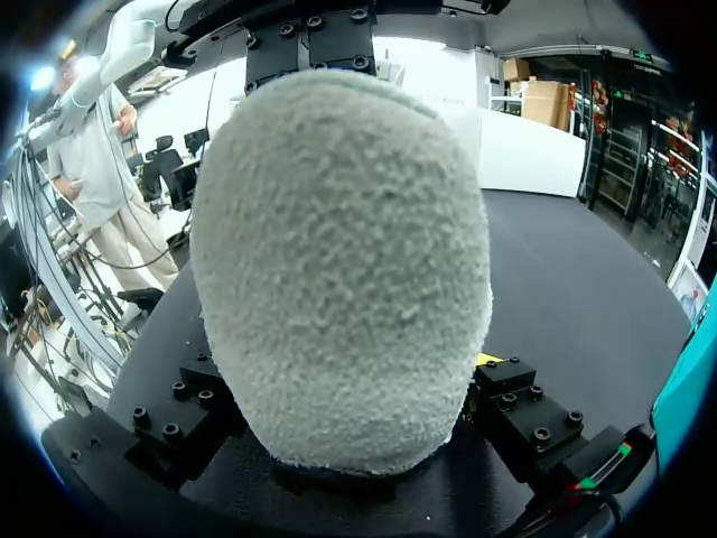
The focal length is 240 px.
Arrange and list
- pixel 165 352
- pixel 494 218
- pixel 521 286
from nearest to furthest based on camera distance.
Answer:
1. pixel 165 352
2. pixel 521 286
3. pixel 494 218

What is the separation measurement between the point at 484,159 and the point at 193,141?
464.8 cm

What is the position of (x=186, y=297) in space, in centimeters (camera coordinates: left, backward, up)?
(15.9, -17.4, -3.0)

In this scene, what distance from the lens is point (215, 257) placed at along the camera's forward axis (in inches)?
1.79

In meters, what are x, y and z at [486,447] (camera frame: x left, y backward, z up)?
(-0.061, -0.076, -0.088)

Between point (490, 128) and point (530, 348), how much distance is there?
341mm

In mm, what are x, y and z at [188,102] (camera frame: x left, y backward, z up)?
(3015, -2592, 2851)

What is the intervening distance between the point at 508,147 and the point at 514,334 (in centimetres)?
34.2

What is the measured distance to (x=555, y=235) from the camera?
0.229m

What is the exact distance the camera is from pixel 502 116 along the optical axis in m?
0.278

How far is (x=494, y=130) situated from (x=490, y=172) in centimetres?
7.5

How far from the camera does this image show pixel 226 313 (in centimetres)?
4.8

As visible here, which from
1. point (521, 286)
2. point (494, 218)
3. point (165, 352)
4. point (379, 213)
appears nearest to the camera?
point (379, 213)

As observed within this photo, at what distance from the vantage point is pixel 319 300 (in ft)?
0.147

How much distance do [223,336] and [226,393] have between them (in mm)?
28

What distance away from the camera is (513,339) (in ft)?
0.414

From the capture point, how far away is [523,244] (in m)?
0.215

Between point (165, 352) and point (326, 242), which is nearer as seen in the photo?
point (326, 242)

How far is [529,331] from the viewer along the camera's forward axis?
0.128m

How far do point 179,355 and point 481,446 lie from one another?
19.3 cm

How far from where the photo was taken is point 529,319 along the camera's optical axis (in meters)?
0.136
